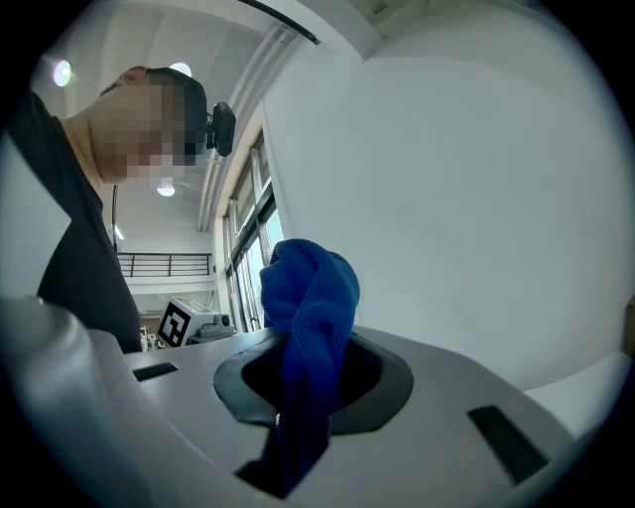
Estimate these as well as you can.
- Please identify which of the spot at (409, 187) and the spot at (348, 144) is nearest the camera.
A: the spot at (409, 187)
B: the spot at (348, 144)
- A
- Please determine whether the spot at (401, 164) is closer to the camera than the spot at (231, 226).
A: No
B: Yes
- B
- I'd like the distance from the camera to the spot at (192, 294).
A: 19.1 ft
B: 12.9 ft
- B
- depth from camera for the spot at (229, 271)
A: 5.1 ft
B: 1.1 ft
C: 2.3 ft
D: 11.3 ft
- D
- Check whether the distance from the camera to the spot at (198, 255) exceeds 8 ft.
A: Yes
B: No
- A
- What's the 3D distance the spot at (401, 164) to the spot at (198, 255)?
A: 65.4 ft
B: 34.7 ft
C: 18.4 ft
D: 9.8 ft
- C
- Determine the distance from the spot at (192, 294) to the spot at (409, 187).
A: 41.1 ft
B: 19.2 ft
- B
